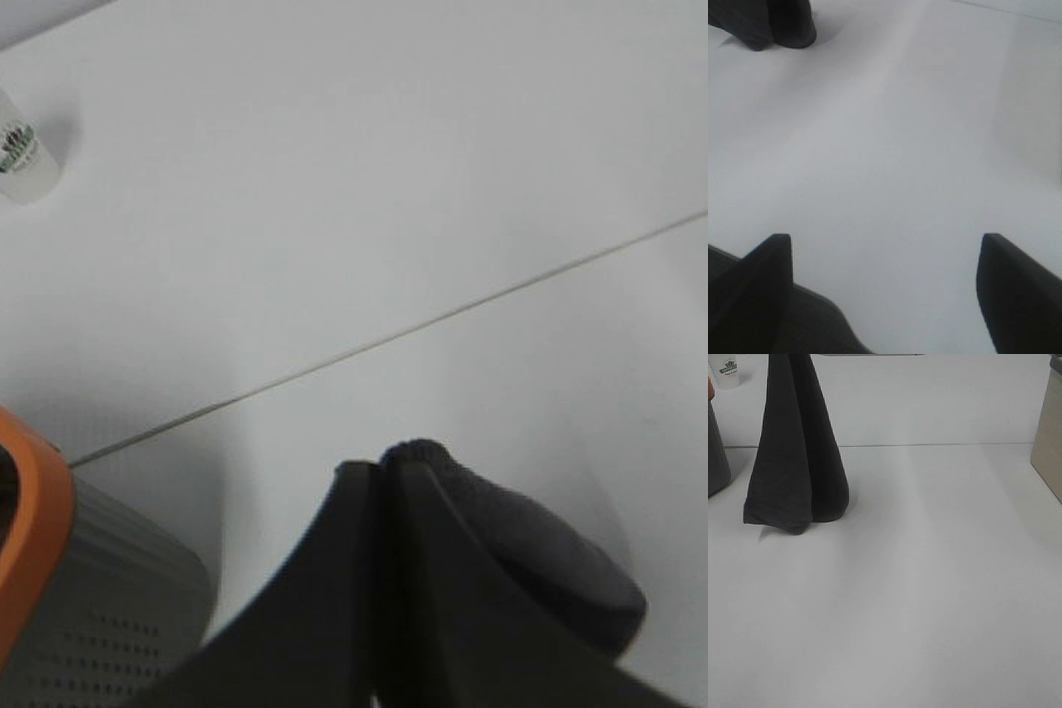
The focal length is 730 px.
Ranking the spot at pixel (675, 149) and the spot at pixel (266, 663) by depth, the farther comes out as the spot at pixel (675, 149).
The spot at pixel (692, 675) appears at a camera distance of 37.6cm.
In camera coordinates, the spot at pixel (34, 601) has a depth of 32.4cm.
